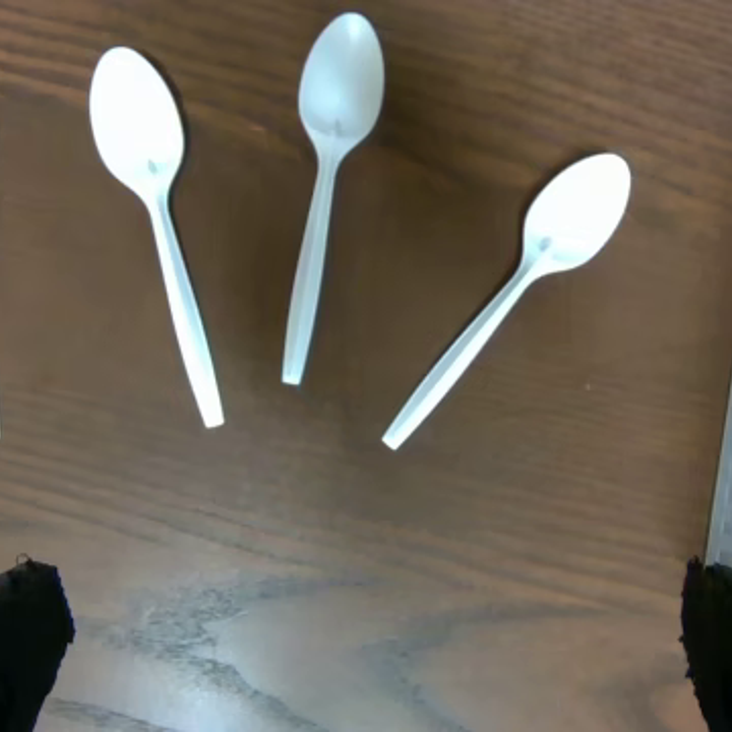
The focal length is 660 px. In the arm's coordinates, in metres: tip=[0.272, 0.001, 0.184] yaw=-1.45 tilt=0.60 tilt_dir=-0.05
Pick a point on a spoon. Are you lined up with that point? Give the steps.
Spoon: pixel (576, 212)
Spot straight below the gripper: (311, 503)
Error right in the picture ≈ 0.118 m
Error up in the picture ≈ 0.134 m
Picture right, in the arm's axes = (cos(yaw), sin(yaw)) = (cos(-1.45), sin(-1.45)) = (0.121, -0.993)
Picture up, in the arm's axes = (-sin(yaw), cos(yaw)) = (0.993, 0.121)
Move = error right × picture right + error up × picture up = 0.118 × (0.121, -0.993) + 0.134 × (0.993, 0.121) = (0.147, -0.101) m
New position = tip + move = (0.272, 0.001) + (0.147, -0.101) = (0.419, -0.100) m
Length of the move = √(0.147² + (-0.101)²) = 0.178 m
Lined up (within 0.02 m)? 0.178 ≥ 0.02, so no
